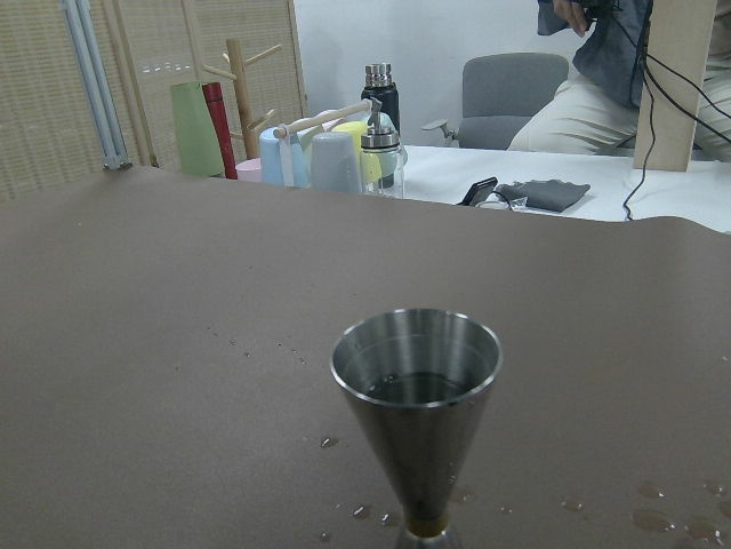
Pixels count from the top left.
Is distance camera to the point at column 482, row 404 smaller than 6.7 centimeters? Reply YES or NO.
NO.

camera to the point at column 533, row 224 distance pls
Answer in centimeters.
Approximately 53.7 centimeters.

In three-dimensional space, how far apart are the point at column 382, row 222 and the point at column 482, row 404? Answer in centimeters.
Approximately 44.8 centimeters.

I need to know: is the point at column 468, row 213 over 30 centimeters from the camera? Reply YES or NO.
YES.

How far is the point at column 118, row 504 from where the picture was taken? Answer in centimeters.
Approximately 25.5 centimeters.

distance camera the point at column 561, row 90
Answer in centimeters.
Approximately 137.3 centimeters.

